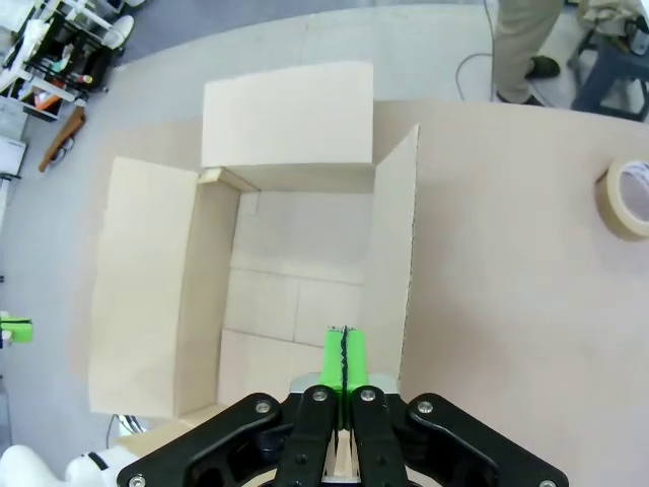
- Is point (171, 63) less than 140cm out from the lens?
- No
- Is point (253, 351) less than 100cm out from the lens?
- Yes
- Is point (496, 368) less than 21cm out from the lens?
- No
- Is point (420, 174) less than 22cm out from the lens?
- No
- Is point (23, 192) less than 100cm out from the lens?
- No
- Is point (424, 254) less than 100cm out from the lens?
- Yes
